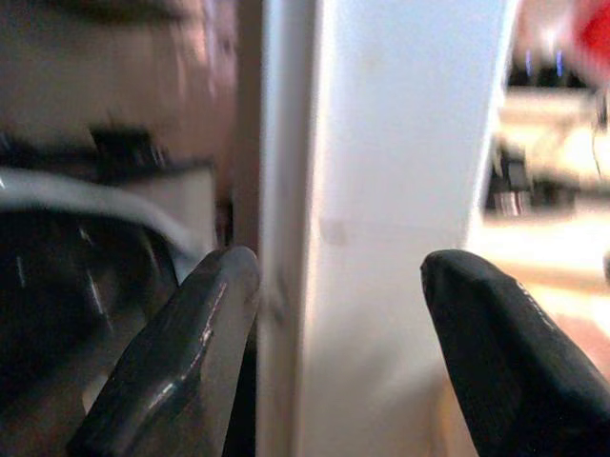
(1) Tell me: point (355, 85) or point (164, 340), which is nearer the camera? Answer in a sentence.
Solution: Of point (355, 85) and point (164, 340), the one in front from the camera's view is point (164, 340).
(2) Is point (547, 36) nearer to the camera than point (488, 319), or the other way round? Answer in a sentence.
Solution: Of point (488, 319) and point (547, 36), the one in front from the camera's view is point (488, 319).
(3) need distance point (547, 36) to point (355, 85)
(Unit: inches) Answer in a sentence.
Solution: The 3D distance between point (547, 36) and point (355, 85) comes to 7.3in.
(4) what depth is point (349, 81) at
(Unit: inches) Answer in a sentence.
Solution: The distance from the camera to point (349, 81) is 11.3in.
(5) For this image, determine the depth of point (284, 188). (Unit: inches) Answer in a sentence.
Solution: The distance from the camera to point (284, 188) comes out to 12.0in.
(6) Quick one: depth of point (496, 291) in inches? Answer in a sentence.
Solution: Looking through the camera, point (496, 291) is about 2.8in away.
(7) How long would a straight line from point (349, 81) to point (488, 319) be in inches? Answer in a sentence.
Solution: The real-world distance between point (349, 81) and point (488, 319) is approximately 9.9in.
